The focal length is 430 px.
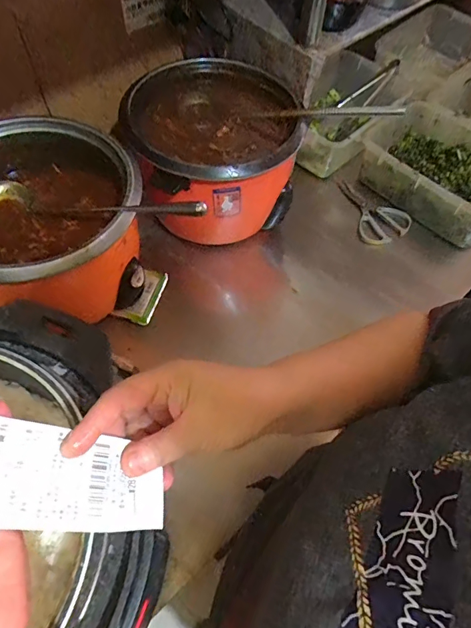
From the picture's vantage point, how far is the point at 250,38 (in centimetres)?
84.6

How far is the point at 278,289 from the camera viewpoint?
3.021ft

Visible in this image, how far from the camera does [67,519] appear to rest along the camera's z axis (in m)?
0.236

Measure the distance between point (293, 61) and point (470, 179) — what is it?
54.1 cm

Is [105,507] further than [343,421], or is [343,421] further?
[343,421]

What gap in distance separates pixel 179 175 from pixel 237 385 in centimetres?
45.9

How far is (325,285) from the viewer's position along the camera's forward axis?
0.939 meters

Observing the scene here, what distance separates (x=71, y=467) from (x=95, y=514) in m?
0.030

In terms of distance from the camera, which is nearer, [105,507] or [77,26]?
[105,507]

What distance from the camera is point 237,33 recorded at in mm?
851

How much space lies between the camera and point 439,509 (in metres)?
0.225

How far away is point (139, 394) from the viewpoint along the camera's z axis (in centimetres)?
27.0

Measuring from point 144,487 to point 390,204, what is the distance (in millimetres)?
926

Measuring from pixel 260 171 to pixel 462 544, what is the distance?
1.998 ft

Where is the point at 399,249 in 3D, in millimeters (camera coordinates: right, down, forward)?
(368, -145, 957)

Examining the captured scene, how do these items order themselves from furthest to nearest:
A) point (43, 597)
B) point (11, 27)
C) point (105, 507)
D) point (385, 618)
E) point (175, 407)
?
point (11, 27), point (43, 597), point (175, 407), point (105, 507), point (385, 618)

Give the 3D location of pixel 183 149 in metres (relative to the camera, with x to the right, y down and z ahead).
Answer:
(-0.086, -0.274, 0.710)

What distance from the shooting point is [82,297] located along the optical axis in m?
0.741

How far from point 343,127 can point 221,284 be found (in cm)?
68.6

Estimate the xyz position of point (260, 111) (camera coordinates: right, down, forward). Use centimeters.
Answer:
(4.8, -38.6, 81.3)

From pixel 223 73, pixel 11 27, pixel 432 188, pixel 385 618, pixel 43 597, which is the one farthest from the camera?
pixel 432 188

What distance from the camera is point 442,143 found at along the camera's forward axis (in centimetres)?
123.8

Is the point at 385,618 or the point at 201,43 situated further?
the point at 201,43
